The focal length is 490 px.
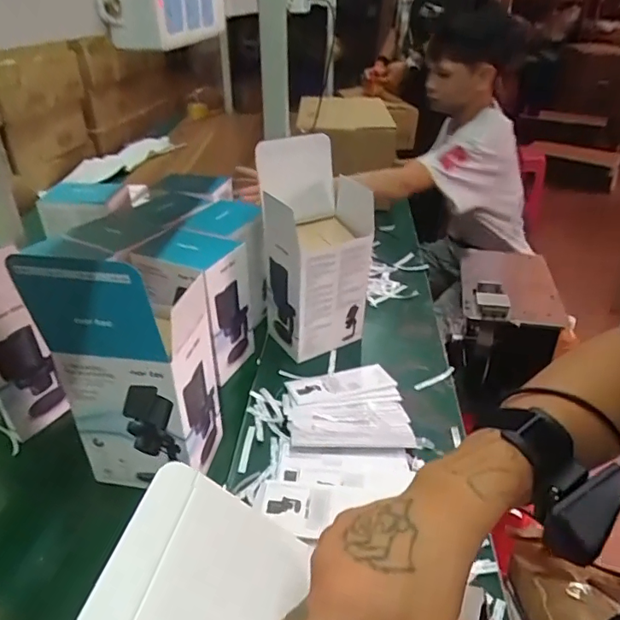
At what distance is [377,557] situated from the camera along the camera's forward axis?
26.9 centimetres

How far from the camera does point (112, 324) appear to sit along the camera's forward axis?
518mm

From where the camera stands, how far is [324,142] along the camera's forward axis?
2.701 feet

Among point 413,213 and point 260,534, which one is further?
point 413,213

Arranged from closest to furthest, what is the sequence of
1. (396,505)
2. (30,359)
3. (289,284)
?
(396,505) < (30,359) < (289,284)

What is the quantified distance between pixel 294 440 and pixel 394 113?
1.74 meters

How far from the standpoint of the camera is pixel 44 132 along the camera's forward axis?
1705mm

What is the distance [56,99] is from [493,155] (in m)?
1.46

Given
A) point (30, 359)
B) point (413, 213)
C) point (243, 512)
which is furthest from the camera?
point (413, 213)

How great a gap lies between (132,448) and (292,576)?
1.331 feet

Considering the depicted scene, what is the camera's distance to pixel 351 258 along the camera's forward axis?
864 millimetres

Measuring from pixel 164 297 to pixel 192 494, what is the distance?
54.1 cm

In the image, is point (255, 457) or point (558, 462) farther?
point (255, 457)

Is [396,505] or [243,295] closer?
[396,505]

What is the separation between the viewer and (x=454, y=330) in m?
1.51

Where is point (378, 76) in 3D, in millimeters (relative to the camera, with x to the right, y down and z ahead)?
(289, -983, 2052)

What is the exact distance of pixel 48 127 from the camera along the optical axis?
171.2 cm

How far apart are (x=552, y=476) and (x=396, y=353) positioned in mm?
624

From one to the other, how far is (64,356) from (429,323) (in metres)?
0.75

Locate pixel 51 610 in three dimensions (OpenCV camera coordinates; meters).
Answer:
(-0.526, 0.611, 0.992)

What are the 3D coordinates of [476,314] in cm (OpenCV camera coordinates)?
(35.7, 1.0, 104.2)

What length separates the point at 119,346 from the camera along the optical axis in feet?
1.77

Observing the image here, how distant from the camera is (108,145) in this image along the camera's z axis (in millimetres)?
2249
